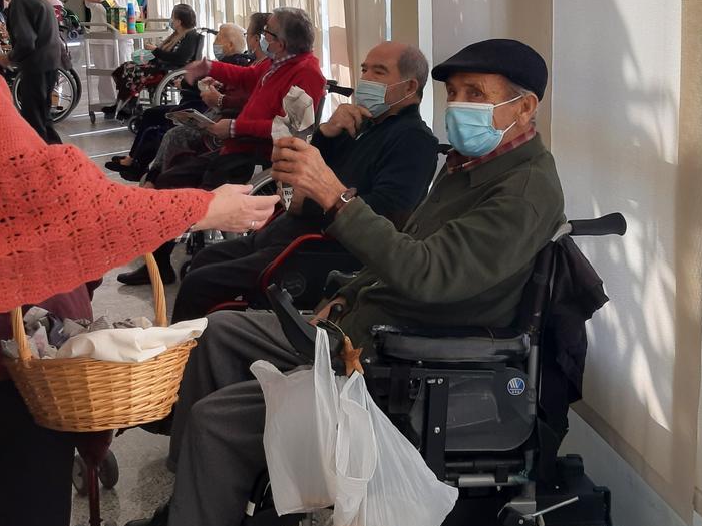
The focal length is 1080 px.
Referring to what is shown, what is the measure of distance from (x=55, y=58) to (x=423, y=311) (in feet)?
19.1

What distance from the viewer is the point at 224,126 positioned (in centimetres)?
457

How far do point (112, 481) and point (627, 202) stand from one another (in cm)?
149

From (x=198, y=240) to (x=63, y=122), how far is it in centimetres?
664

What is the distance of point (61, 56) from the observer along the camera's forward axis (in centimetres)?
848

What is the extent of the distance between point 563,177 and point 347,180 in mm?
878

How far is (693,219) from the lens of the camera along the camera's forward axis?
1800 millimetres

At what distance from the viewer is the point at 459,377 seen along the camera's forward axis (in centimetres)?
192

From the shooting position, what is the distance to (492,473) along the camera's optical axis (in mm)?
2012

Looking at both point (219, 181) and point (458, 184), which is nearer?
point (458, 184)

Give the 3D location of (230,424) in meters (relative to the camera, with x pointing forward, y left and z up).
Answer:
(2.01, 0.23, -0.30)

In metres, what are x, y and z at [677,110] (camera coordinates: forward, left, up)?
(1.89, -0.57, 0.27)

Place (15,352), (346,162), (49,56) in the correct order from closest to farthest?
(15,352) < (346,162) < (49,56)

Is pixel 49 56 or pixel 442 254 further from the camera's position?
pixel 49 56

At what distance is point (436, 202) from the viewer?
2.29 m

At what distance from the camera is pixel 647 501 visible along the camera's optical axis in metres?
2.18

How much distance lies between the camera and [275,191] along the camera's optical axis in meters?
3.91

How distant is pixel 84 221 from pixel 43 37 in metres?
6.20

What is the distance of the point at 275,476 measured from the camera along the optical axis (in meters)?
1.84

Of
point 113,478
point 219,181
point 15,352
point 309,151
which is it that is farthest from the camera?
point 219,181

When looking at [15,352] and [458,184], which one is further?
[458,184]

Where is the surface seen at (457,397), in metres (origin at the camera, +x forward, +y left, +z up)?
(1.94, -0.19, -0.24)

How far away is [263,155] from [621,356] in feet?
8.13
